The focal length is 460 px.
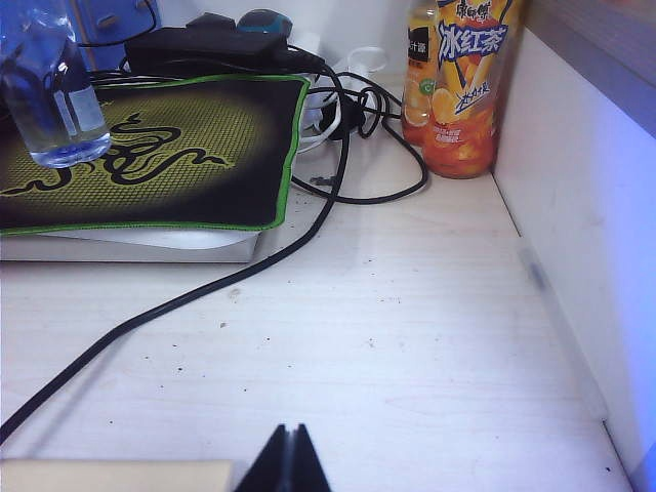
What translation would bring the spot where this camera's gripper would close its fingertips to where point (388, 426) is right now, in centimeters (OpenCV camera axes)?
(3.7, 5.7, 14.5)

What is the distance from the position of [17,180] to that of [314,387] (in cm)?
25.0

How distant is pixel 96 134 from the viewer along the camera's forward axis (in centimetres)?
34.2

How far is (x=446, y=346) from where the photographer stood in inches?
11.06

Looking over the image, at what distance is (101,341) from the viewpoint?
29.0 centimetres

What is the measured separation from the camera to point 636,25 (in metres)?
0.224

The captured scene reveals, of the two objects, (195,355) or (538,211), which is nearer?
(195,355)

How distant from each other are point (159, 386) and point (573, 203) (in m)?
0.266

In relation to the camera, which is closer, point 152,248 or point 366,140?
point 152,248

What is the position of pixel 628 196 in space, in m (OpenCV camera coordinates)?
(0.142, -0.023, 0.226)

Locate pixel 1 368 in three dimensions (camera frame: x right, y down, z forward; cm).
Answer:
(-19.8, 7.4, 27.8)

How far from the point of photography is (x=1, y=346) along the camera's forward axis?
29.1 centimetres

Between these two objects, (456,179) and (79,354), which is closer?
(79,354)

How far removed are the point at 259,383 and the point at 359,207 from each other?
191 millimetres

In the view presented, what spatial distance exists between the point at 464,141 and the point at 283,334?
244 mm

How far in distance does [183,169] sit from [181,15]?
413mm

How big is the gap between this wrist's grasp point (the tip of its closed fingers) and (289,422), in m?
0.160

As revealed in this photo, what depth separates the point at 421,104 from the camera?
45.9 cm

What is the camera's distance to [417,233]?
1.223 ft

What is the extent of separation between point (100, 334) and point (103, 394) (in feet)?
0.158

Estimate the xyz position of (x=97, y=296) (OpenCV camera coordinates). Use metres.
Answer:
(-0.164, 0.036, 0.325)

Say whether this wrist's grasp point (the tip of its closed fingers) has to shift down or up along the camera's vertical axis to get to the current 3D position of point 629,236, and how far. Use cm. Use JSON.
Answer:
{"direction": "up", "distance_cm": 4.1}

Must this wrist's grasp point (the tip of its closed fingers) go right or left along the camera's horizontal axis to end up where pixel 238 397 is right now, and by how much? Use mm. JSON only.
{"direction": "left", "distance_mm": 44}

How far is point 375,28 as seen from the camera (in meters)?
0.637

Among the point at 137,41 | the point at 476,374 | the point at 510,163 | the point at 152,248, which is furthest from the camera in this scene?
the point at 137,41

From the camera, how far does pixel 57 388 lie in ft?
0.867

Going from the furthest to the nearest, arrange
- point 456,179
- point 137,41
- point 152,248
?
point 137,41 → point 456,179 → point 152,248
